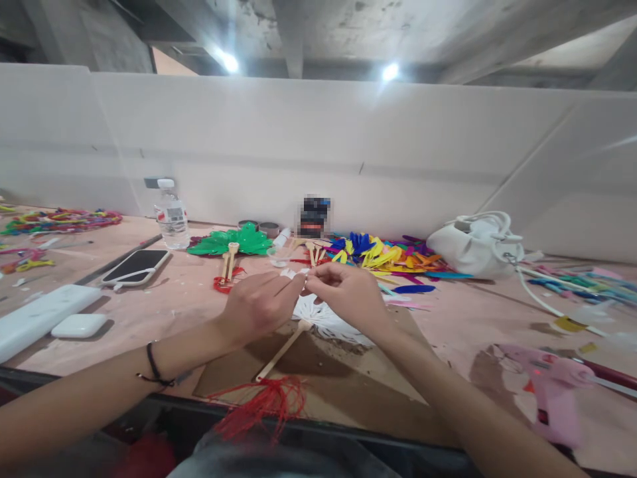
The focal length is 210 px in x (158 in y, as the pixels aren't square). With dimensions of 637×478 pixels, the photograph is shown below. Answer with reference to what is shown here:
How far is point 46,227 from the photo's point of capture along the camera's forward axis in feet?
1.515

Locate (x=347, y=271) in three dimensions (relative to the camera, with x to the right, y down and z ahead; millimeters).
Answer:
(33, 54, 273)

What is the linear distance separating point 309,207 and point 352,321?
48.3 cm

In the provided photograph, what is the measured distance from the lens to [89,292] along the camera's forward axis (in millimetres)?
286

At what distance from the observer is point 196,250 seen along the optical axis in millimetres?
498

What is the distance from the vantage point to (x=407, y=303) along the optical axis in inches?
18.06

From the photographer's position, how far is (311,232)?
67.3cm

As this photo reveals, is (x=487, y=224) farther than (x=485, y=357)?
Yes

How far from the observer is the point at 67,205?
61.6cm

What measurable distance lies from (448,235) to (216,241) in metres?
0.632

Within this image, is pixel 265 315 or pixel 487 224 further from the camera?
pixel 487 224

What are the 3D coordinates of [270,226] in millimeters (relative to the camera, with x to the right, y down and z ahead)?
(-156, -54, 660)

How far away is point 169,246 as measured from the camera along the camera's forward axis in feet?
1.647

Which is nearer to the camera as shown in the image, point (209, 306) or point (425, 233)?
point (209, 306)

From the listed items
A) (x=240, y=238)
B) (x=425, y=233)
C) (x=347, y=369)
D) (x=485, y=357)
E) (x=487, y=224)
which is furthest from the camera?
(x=425, y=233)

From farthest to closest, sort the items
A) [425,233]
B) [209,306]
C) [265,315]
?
[425,233], [209,306], [265,315]

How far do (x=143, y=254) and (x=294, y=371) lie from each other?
459mm

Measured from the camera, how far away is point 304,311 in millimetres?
367

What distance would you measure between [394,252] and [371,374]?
40.9cm

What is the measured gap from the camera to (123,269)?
0.369 m

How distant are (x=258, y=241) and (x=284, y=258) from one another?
4.05 inches

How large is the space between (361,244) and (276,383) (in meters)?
0.484

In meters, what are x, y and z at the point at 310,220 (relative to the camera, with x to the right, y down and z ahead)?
(-0.031, -0.076, 0.667)
